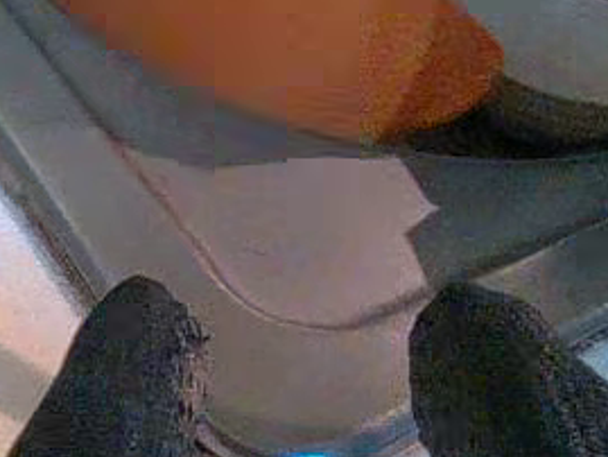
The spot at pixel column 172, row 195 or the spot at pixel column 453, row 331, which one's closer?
the spot at pixel column 453, row 331
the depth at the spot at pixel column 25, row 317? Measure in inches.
5.7 inches
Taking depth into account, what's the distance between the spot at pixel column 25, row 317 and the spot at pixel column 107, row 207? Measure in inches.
1.0 inches
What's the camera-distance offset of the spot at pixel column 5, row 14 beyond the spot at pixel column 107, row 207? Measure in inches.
1.4 inches
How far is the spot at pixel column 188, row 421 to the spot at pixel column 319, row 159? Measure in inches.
4.2 inches
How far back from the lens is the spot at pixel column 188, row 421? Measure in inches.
3.5 inches
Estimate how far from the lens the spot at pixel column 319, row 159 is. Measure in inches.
7.5 inches
